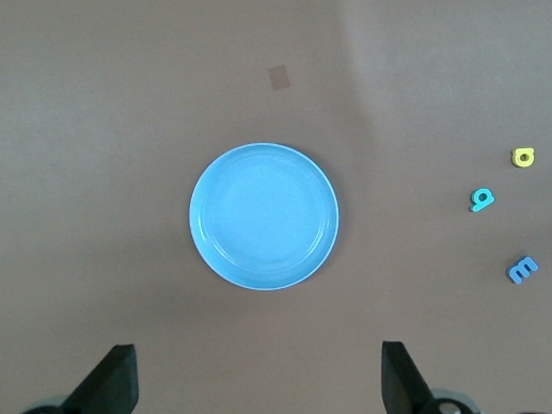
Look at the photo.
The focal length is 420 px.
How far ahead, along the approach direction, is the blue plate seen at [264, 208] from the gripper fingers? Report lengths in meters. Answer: 0.403 meters
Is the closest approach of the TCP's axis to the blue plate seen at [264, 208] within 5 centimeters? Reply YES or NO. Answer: YES
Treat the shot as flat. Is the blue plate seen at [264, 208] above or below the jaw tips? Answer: above
